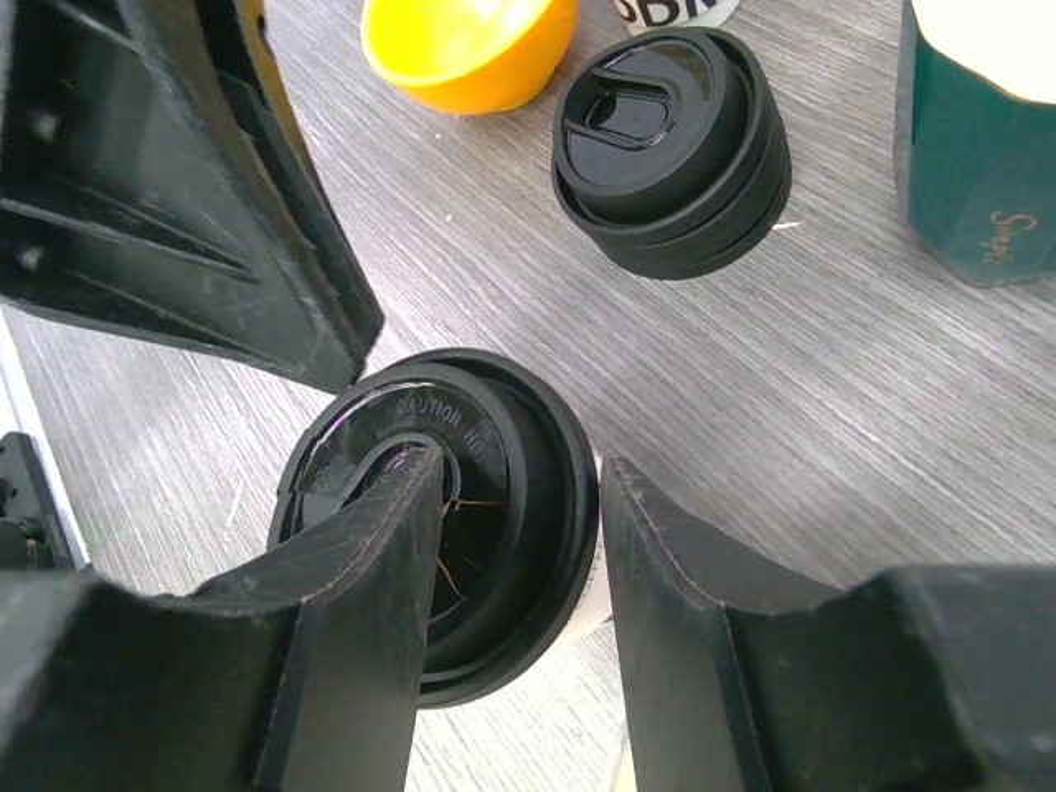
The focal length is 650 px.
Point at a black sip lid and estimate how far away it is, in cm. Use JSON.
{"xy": [672, 164], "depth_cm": 22.3}
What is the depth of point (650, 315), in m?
0.274
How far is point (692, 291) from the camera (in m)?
0.269
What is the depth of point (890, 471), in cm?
22.1
